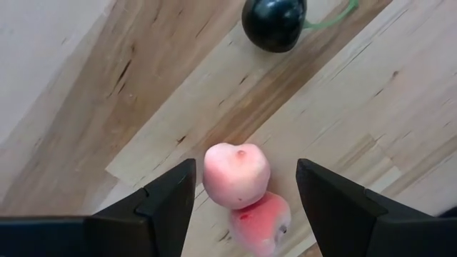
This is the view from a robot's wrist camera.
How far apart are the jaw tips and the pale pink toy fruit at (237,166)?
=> approx. 0.4 in
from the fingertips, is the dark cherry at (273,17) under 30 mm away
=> nope
